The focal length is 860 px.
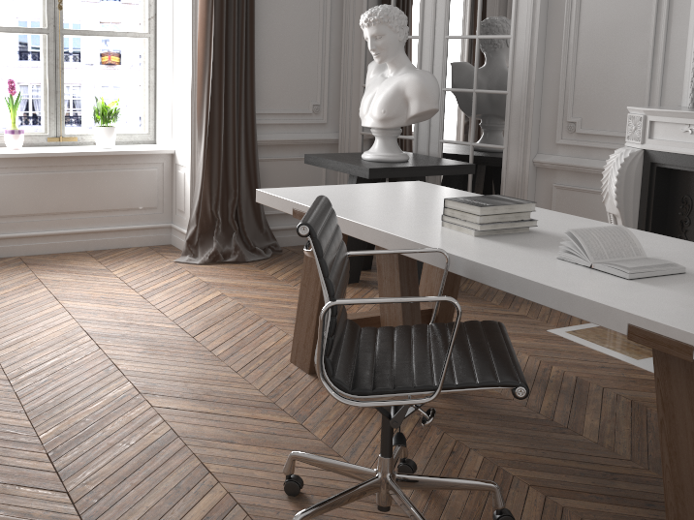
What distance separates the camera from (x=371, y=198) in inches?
145

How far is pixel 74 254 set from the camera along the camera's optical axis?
5.69 m

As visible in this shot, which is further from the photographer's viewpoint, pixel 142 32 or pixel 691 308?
pixel 142 32

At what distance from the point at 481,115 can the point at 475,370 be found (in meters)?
3.35

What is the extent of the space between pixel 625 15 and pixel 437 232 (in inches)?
95.9

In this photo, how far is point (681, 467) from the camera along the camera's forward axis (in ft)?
6.94

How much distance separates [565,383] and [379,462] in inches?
59.3

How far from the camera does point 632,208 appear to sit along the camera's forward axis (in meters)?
4.32

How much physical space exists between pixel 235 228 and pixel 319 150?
3.08 feet

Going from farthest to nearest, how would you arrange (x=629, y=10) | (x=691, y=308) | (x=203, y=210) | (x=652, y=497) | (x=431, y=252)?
(x=203, y=210)
(x=629, y=10)
(x=652, y=497)
(x=431, y=252)
(x=691, y=308)

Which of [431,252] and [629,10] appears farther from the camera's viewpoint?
[629,10]

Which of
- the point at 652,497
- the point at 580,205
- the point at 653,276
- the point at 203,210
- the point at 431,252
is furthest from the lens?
the point at 203,210

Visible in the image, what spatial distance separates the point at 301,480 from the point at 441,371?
2.33 ft

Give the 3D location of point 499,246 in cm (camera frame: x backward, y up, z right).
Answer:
(-278, 5, 49)

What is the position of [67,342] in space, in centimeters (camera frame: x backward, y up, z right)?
(-396, -38, -130)

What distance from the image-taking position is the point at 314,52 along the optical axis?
601 centimetres

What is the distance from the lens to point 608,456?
3071mm

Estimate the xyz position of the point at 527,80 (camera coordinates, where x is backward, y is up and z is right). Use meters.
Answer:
(-5.05, 1.06, 1.06)

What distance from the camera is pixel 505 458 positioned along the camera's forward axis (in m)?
3.02

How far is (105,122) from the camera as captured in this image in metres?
5.79

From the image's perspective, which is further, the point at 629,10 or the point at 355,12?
the point at 355,12

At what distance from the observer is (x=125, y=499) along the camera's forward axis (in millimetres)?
2611

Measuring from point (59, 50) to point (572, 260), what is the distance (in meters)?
4.33
